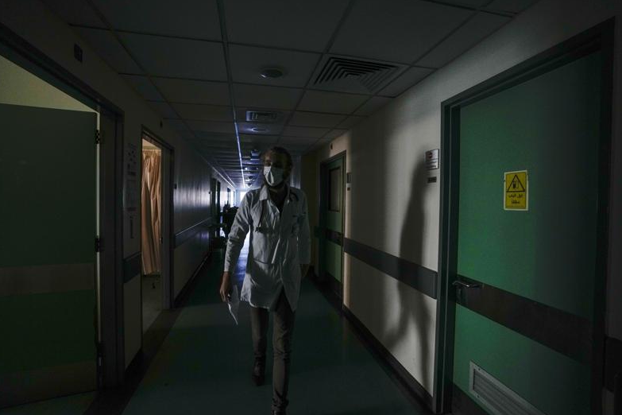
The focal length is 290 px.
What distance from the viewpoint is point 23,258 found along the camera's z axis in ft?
6.52

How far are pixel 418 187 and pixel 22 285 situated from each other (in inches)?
115

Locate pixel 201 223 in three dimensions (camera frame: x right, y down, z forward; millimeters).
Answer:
(-2352, 334, 6284)

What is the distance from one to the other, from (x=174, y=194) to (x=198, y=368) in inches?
86.8

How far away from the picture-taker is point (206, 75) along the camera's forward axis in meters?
2.23

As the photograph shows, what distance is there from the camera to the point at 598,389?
1.13 metres

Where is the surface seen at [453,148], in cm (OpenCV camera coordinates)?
(96, -40, 200)

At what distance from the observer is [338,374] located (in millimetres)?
2513

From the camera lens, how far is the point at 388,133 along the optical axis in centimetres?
284

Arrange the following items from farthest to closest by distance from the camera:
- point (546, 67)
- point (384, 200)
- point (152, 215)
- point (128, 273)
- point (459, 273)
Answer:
point (152, 215)
point (384, 200)
point (128, 273)
point (459, 273)
point (546, 67)

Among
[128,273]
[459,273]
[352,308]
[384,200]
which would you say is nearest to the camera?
[459,273]

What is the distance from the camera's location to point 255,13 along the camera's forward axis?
1.47m

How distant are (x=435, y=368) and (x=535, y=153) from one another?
5.03 ft

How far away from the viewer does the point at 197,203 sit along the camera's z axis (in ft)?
19.3

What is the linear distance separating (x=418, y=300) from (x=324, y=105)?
1.97 metres

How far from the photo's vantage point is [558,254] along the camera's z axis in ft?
4.49

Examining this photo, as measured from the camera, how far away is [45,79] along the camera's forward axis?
1.56 m

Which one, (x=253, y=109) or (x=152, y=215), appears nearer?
(x=253, y=109)

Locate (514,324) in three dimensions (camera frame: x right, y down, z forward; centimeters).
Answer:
(109, 63, 158)

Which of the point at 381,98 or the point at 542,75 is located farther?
the point at 381,98

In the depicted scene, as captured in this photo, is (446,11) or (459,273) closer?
(446,11)

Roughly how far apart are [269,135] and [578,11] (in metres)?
3.54

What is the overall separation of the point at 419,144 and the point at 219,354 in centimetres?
260
